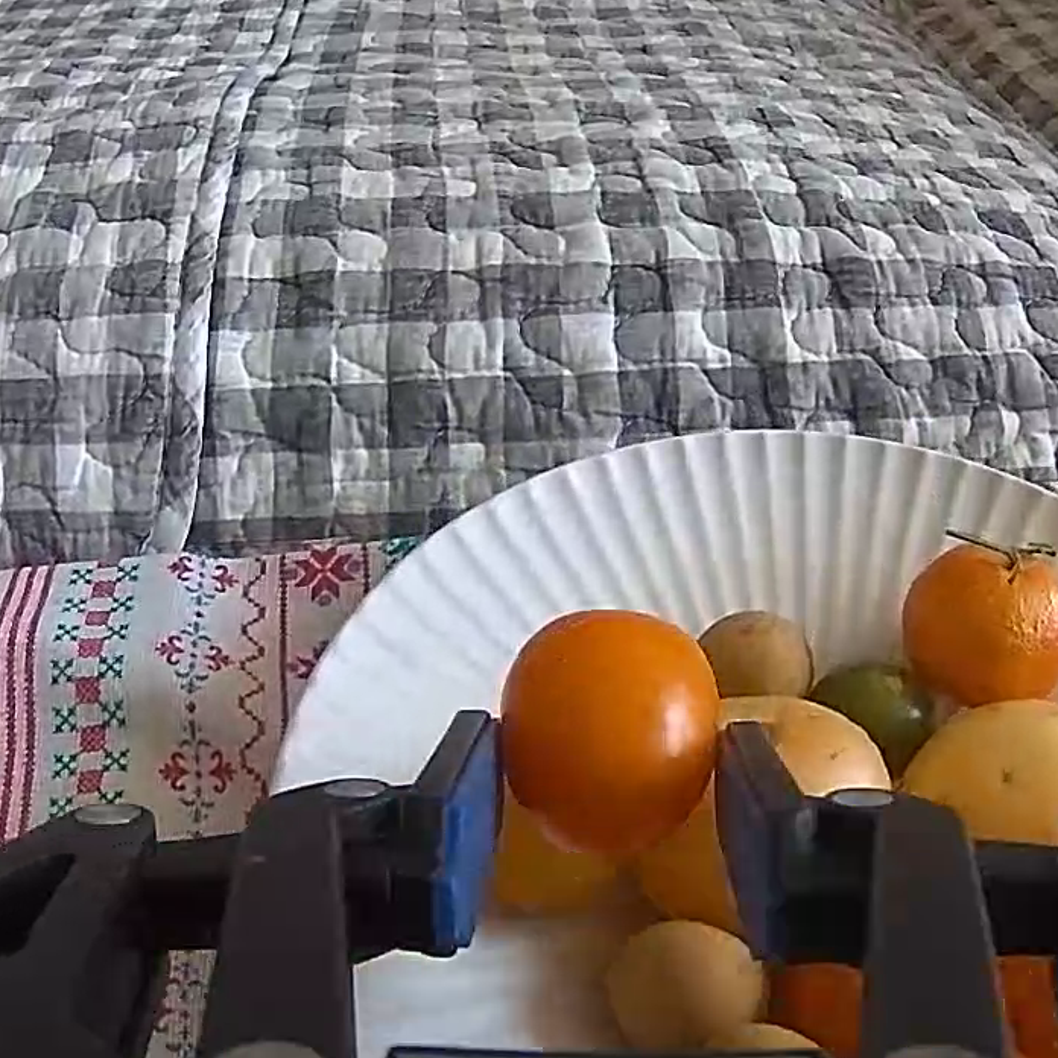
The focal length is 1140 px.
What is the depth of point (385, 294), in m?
0.30
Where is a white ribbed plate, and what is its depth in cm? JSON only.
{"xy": [812, 529], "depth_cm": 26.4}
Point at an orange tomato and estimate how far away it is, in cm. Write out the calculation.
Pixel: (610, 701)
Endpoints: (608, 611), (608, 856)
Apparent span = 856 - 611 = 245 px
Real span: about 3.3 cm
Depth = focal length * real span / apparent span = 1140 * 3.3 / 245 = 15.4 cm
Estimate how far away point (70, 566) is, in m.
0.27
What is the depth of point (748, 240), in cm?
32.1
